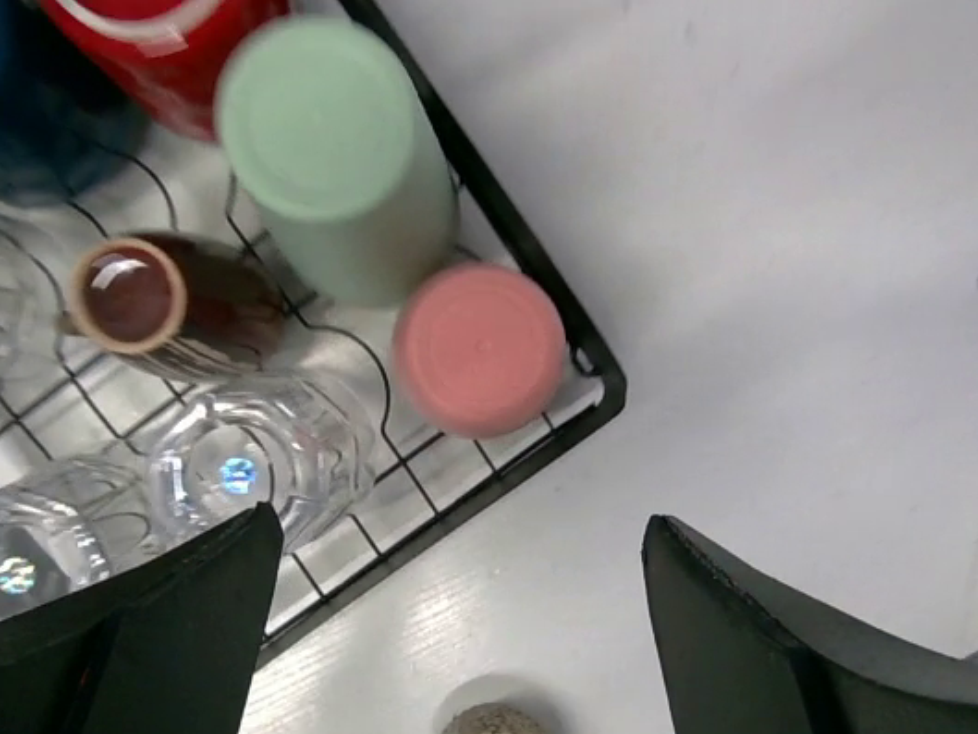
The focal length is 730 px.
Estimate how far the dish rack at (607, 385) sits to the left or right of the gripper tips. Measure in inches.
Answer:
right: 2.4 in
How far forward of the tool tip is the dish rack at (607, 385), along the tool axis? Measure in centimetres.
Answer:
15.8 cm
